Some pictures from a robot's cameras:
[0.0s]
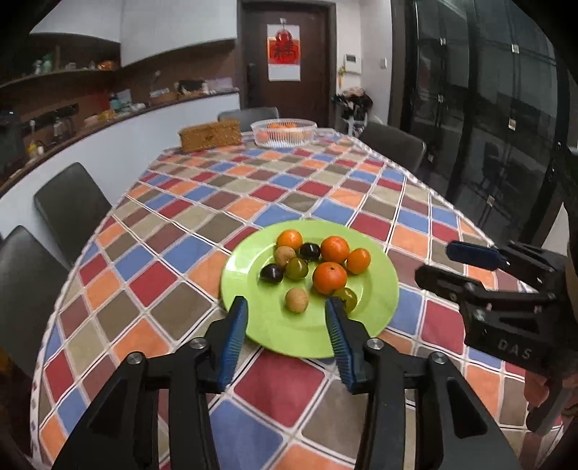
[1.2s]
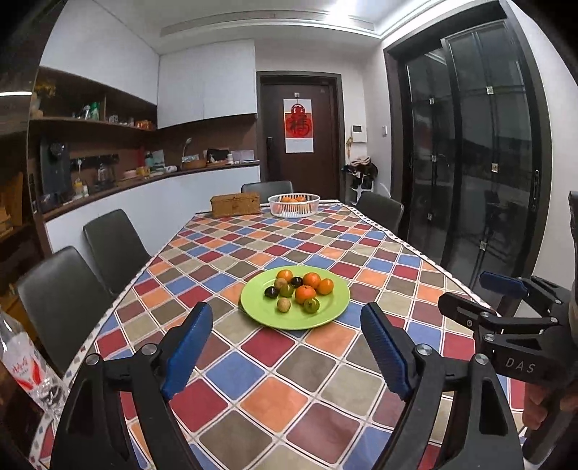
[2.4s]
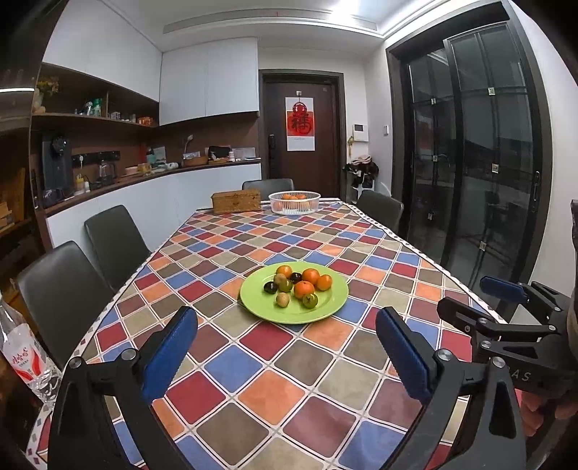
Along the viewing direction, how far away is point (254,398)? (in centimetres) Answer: 23.7 centimeters
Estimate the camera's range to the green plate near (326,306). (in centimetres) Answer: 39.7 centimeters
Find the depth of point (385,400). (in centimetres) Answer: 21.7 centimeters
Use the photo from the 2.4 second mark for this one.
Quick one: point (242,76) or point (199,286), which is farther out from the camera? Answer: point (242,76)
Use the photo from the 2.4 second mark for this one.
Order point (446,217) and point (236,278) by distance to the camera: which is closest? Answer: point (236,278)
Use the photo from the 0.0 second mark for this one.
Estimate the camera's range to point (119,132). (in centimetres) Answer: 105.6 centimeters
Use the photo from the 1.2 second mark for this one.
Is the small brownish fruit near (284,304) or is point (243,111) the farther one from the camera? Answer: point (243,111)
